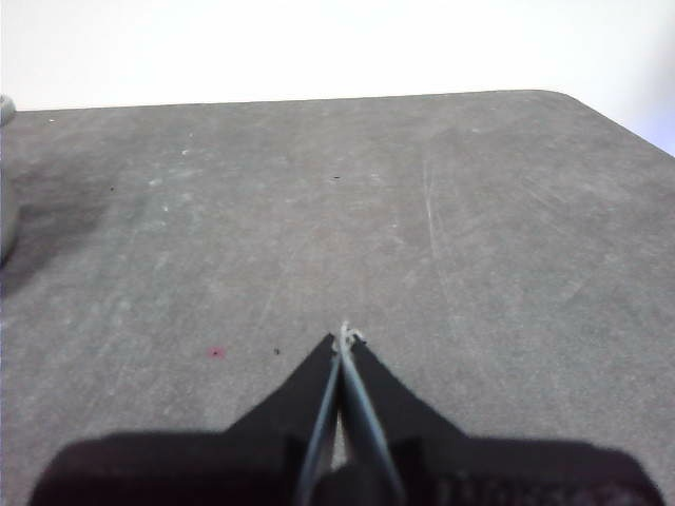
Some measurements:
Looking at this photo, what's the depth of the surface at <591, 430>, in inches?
about 9.5 in
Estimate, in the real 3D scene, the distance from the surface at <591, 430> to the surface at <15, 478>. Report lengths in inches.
about 11.1 in
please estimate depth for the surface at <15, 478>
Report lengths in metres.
about 0.223 m
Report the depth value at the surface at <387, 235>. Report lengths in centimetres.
about 40.0 cm
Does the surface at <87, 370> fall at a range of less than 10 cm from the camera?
no
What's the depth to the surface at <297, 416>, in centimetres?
about 8.3 cm
